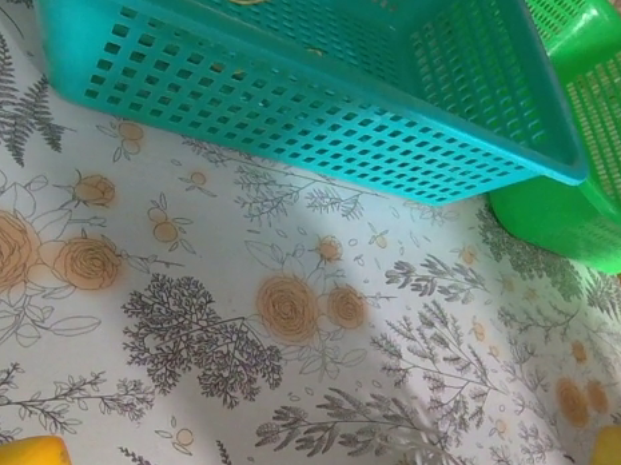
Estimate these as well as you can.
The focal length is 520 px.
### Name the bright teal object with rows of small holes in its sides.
A plastic basket

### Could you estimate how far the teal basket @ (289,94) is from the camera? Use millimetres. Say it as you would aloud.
two hundred fifty-five millimetres

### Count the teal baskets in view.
One

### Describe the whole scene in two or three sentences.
Plastic baskets with perforated sides, one teal and the others bright green, sit on a pale surface printed with grey plants and orange flowers. The teal one is at the top, with green to its right. Yellow-orange tips poke in at the bottom corners, probably the gripper's fingers.

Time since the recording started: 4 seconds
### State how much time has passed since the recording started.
4 seconds

